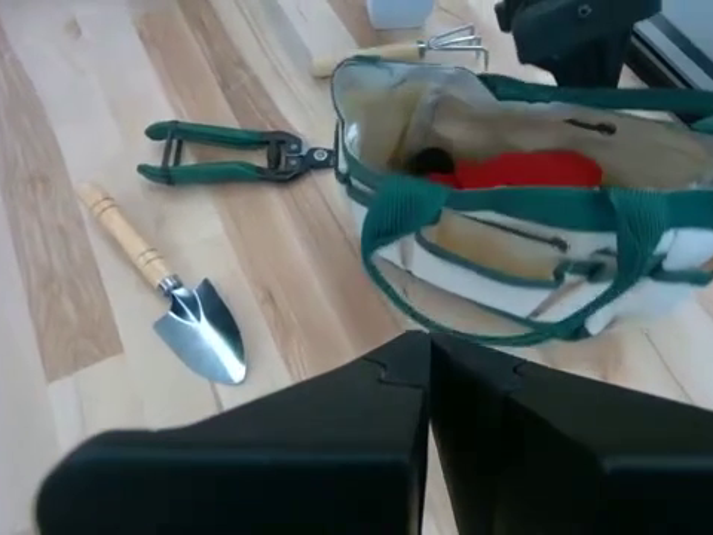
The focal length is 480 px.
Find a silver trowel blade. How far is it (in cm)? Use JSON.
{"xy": [195, 327], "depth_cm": 30.7}
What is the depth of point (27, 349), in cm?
30.0
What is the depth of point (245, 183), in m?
0.367
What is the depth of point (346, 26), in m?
0.453
